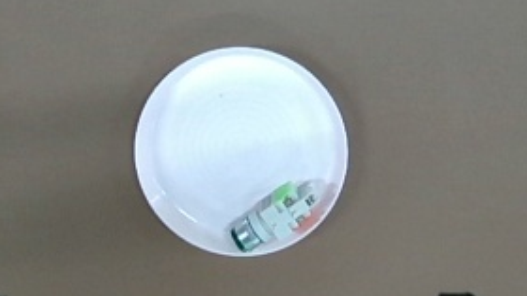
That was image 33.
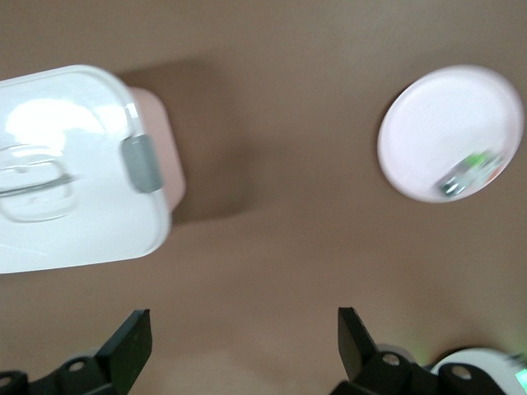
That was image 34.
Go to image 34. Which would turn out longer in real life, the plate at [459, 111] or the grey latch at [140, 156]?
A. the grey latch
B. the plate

B

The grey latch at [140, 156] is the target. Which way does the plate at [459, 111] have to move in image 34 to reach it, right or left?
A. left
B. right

A

